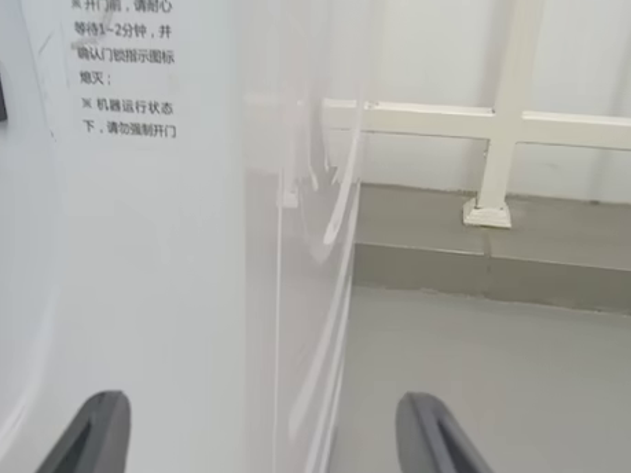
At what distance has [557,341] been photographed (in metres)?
0.996

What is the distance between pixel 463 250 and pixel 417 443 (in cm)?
102.1

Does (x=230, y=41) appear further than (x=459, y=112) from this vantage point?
No

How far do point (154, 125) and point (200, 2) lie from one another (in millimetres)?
36

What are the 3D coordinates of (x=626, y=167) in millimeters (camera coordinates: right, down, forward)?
(532, -113, 1262)

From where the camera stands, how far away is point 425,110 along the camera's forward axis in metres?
1.167

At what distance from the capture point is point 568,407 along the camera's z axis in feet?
2.806

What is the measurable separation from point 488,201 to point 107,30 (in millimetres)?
1053

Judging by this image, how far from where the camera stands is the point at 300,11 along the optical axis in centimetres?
25.9

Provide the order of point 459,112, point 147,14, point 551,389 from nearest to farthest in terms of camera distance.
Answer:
point 147,14 → point 551,389 → point 459,112

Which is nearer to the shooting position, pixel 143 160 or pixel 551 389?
pixel 143 160

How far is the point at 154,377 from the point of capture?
24.1cm

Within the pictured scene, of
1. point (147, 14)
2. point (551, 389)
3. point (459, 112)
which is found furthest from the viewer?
point (459, 112)

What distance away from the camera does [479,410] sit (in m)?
0.837

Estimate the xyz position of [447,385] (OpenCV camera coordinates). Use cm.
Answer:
(17.1, 19.5, 88.2)

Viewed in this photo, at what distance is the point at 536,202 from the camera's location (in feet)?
4.197

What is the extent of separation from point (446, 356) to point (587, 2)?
1.959ft

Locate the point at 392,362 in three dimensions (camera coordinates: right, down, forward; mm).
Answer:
(104, 173, 925)

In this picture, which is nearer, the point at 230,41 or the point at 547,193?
the point at 230,41

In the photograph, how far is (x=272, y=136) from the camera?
0.760ft

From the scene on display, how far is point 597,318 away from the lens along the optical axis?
1060 mm

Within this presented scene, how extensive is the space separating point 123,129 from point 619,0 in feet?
3.621

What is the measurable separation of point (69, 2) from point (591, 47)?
111.1 centimetres
